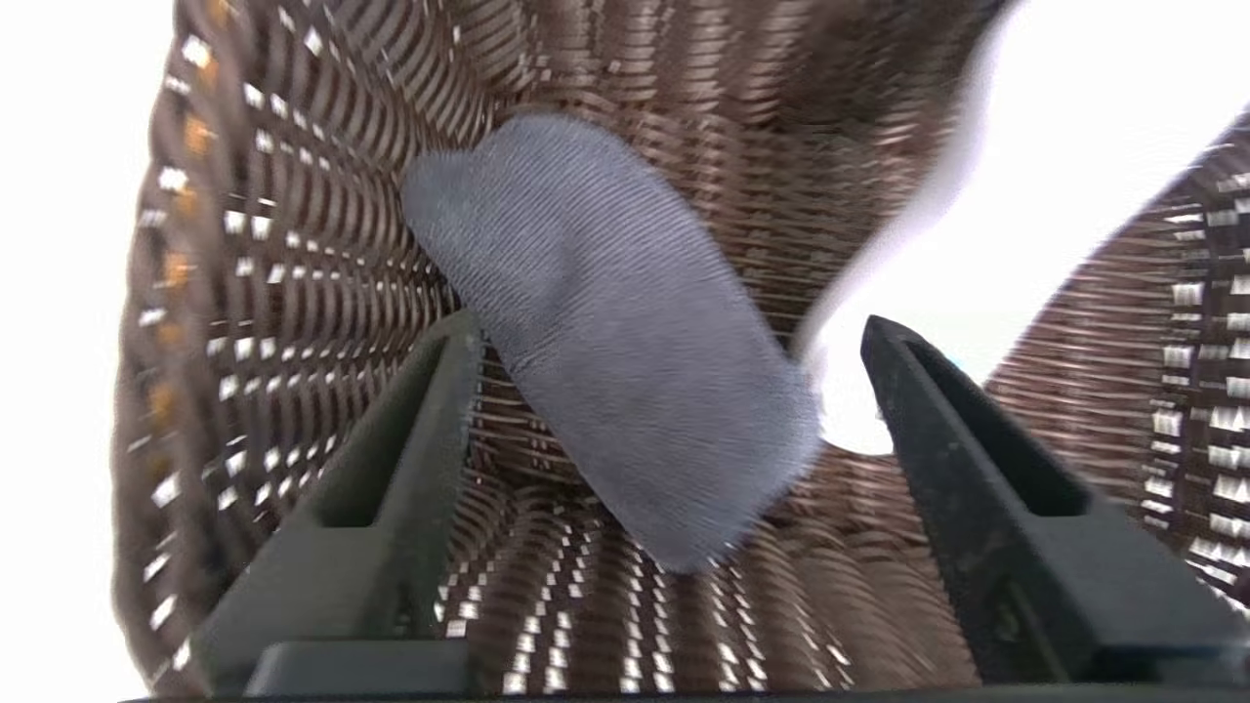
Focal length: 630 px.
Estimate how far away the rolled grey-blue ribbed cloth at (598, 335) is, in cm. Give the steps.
True span: about 7.8 cm
Edge pixels: (520, 392), (717, 250)
Span in the image = sqrt((717 - 520)^2 + (392 - 250)^2) = 243 px
Distance = focal length * true span / span in the image = 630 * 7.8 / 243 = 20.2 cm
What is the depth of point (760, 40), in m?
0.18
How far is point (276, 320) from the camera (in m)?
0.12
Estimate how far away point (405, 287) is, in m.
0.17
